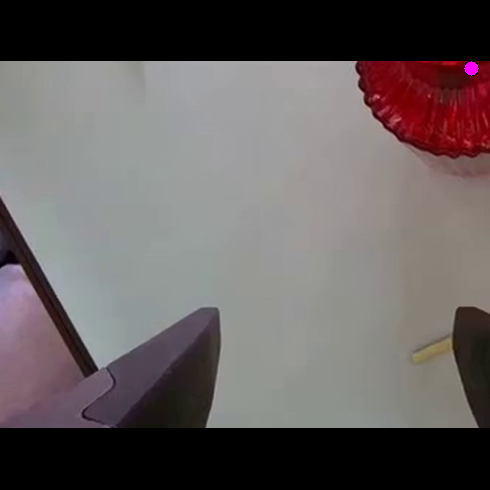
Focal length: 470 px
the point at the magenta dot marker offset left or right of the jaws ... Right 2.5 centimeters.
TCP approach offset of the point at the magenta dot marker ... 1.0 centimeters.
